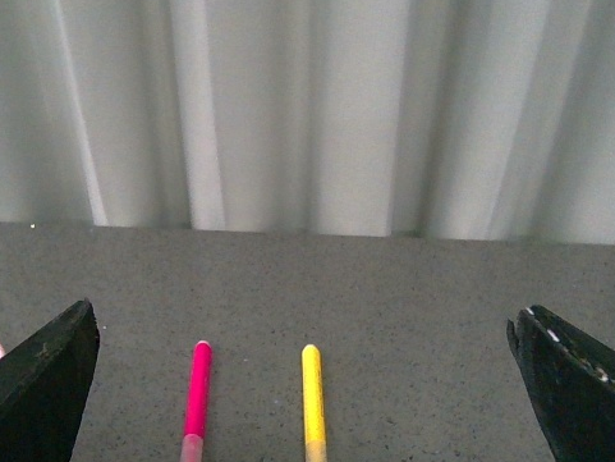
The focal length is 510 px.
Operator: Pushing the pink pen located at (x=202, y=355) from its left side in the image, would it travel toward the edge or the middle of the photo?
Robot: the middle
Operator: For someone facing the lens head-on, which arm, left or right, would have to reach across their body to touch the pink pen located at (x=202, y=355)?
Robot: left
